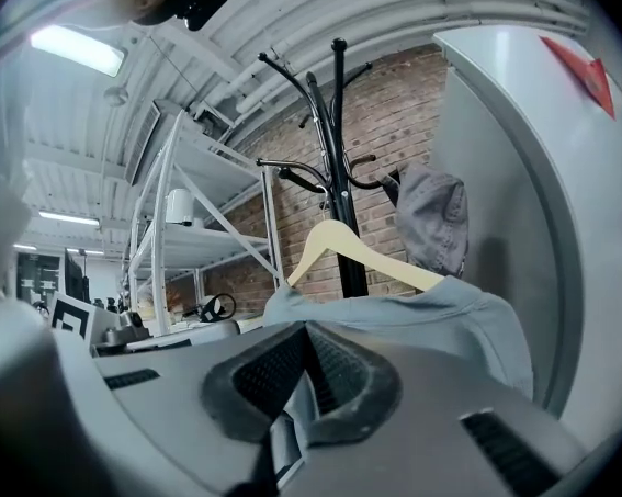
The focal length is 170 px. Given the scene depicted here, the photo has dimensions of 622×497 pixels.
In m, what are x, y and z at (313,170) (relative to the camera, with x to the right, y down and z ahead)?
(0.006, -0.174, 0.349)

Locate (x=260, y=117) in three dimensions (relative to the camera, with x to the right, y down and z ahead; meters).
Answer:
(-0.447, -1.173, 1.216)

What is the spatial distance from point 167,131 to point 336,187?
1763mm

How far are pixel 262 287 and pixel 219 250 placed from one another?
36.5 centimetres

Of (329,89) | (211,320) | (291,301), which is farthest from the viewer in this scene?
(329,89)

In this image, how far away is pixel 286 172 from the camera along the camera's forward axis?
241 millimetres

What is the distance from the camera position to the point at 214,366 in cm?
5.1

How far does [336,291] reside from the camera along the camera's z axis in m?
0.83

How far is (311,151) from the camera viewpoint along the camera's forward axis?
942mm

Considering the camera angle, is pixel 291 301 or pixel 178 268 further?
pixel 178 268

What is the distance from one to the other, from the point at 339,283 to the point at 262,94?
53.35 inches

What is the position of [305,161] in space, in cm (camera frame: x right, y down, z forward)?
(-3.2, -53.9, 95.8)

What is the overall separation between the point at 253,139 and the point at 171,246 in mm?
1111

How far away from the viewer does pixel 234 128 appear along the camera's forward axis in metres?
1.13

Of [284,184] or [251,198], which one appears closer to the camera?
[284,184]

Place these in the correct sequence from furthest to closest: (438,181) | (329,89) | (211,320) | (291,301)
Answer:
(329,89) → (211,320) → (291,301) → (438,181)

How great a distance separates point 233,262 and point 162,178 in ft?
2.88

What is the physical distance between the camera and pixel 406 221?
0.21 meters

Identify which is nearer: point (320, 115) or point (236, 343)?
point (236, 343)

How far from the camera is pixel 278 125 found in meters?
1.10

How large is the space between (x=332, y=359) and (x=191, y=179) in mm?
1133

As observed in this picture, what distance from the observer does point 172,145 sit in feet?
1.52

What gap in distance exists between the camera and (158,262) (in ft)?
1.28
